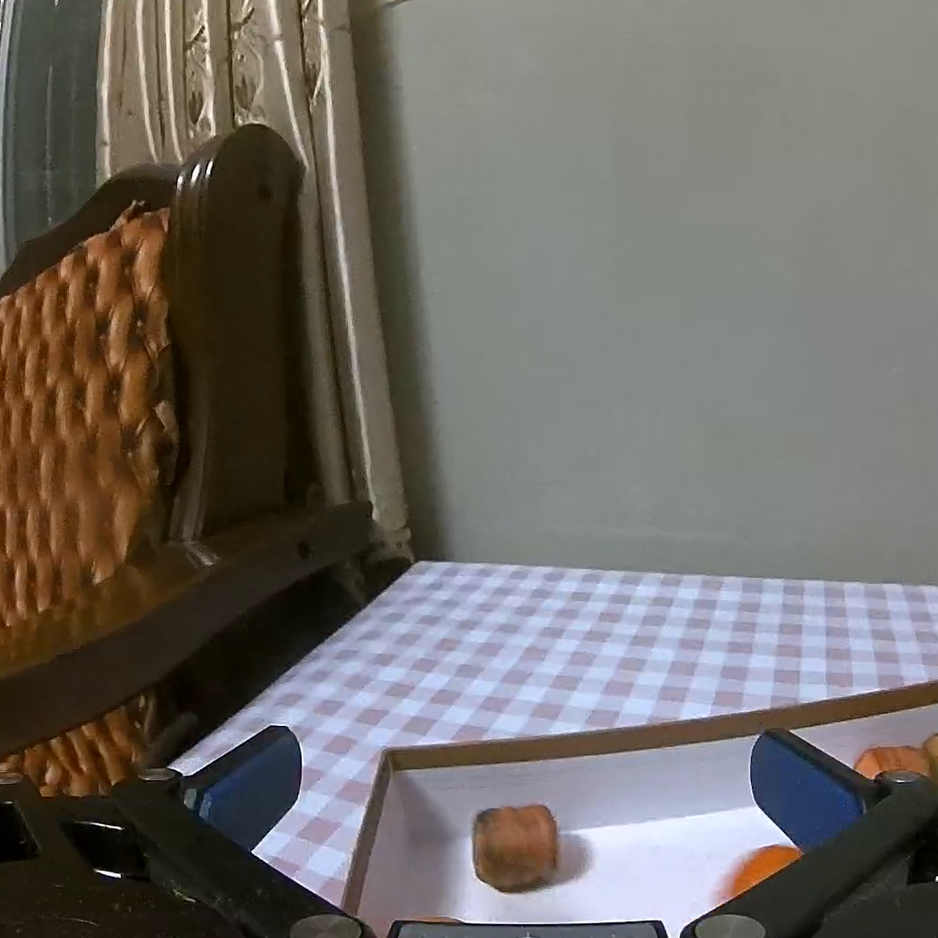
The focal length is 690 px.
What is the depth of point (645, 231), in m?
0.480
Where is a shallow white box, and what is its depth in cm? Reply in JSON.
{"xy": [621, 735], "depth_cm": 24.8}
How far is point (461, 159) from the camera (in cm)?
51.0
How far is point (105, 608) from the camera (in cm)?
35.9
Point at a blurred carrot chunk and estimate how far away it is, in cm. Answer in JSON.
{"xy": [516, 848], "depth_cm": 22.7}
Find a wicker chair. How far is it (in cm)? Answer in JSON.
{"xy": [4, 445], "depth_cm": 55.1}
